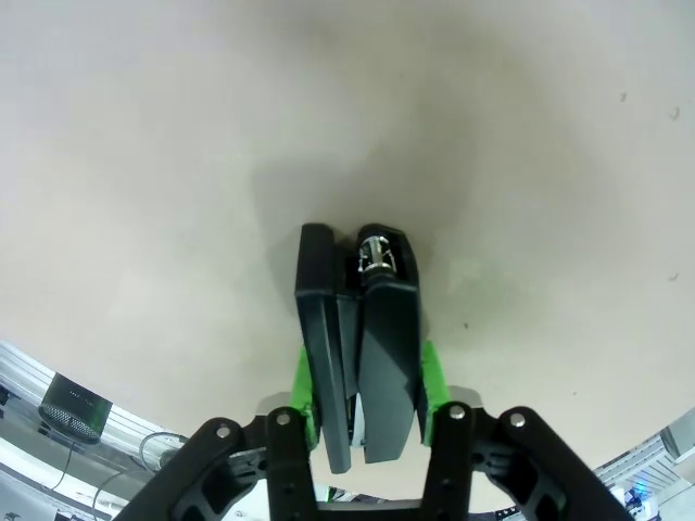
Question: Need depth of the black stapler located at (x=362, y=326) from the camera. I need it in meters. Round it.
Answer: The distance between the lens and the black stapler located at (x=362, y=326) is 0.10 meters.

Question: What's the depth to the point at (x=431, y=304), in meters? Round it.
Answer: From where the picture was taken, the point at (x=431, y=304) is about 0.14 meters away.

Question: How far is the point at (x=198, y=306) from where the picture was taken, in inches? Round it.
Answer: Looking through the camera, the point at (x=198, y=306) is about 6 inches away.

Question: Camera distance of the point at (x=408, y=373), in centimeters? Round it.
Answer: From where the picture was taken, the point at (x=408, y=373) is about 12 centimeters away.

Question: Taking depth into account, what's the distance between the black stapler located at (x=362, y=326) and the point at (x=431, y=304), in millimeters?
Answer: The distance separating the black stapler located at (x=362, y=326) and the point at (x=431, y=304) is roughly 45 millimeters.

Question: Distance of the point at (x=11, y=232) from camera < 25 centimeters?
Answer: yes

